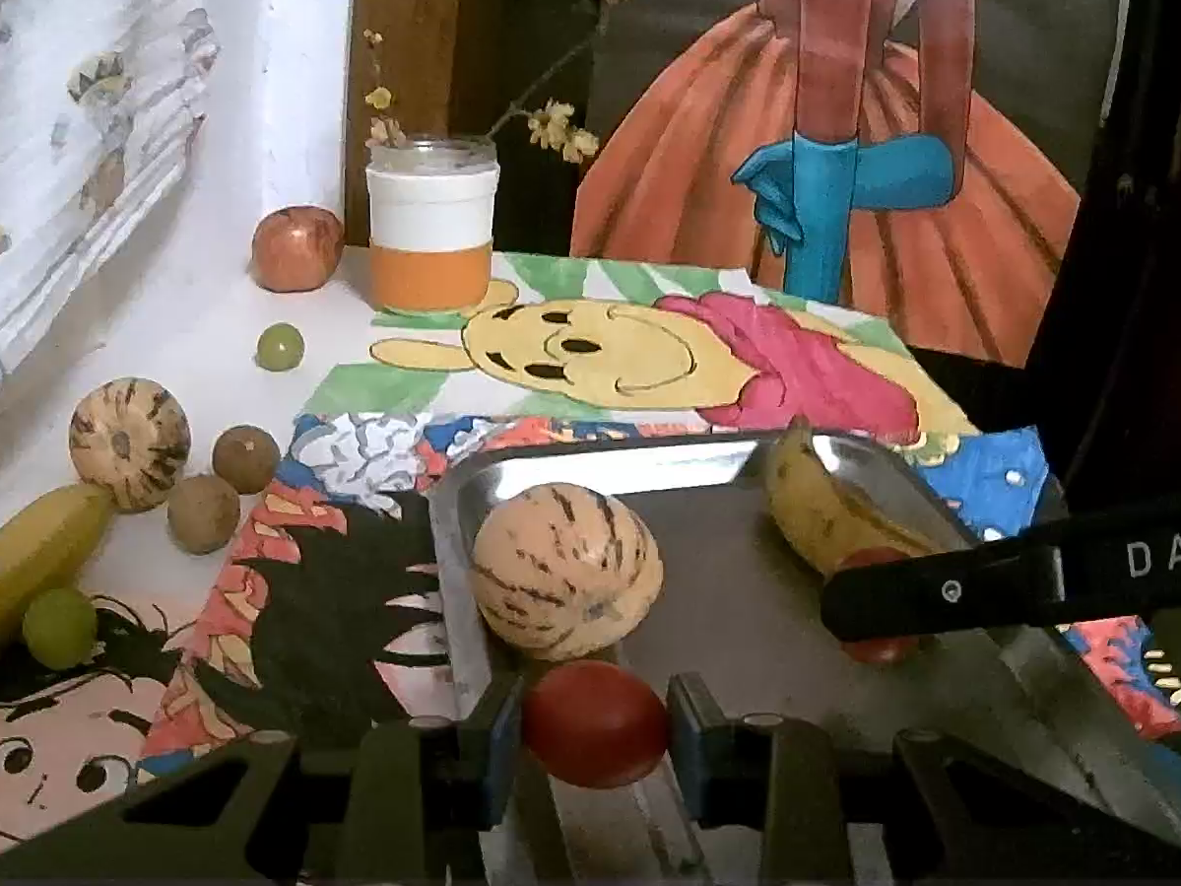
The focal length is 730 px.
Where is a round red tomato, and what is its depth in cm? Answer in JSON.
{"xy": [595, 723], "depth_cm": 13.4}
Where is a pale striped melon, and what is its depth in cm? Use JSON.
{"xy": [565, 568], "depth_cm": 19.7}
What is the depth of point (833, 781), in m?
0.084
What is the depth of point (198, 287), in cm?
41.8
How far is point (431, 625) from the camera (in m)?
0.227
